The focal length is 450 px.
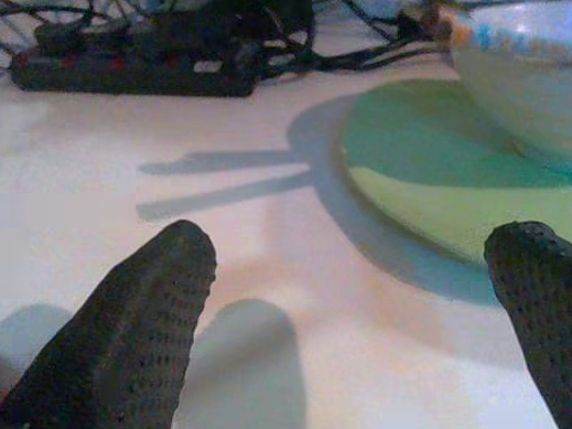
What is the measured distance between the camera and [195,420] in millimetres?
146

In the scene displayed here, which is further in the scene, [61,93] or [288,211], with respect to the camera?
[61,93]

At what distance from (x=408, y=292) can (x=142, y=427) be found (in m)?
0.13

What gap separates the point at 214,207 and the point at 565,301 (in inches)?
7.58

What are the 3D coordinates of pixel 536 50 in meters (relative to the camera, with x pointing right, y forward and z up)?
(0.092, 0.158, 0.061)

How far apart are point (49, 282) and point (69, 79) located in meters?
0.27

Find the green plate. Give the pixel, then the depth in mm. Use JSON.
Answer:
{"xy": [478, 189], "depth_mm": 220}

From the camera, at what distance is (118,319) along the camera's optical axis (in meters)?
0.07

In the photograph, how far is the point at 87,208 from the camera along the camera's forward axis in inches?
10.06

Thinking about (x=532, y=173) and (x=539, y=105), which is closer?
(x=539, y=105)

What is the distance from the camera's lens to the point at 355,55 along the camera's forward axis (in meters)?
0.41

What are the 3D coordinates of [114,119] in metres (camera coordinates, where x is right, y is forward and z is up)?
(-0.135, 0.359, 0.075)

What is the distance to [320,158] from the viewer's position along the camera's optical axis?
27.4cm

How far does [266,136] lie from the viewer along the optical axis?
31.0cm

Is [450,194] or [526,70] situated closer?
[526,70]

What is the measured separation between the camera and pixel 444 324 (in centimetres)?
16.0

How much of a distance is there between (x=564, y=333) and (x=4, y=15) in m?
0.55

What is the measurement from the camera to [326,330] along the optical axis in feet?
0.55
